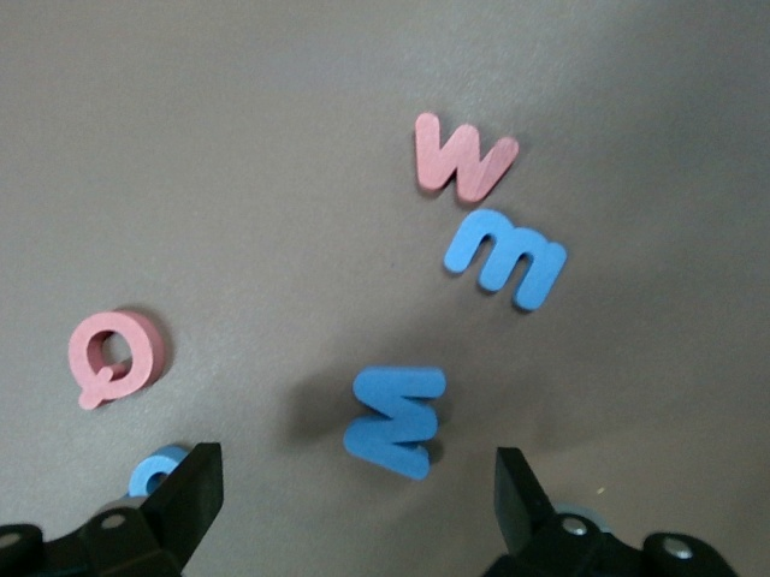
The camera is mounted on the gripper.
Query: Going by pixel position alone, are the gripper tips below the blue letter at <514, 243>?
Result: Yes.
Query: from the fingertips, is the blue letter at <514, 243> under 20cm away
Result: Yes.
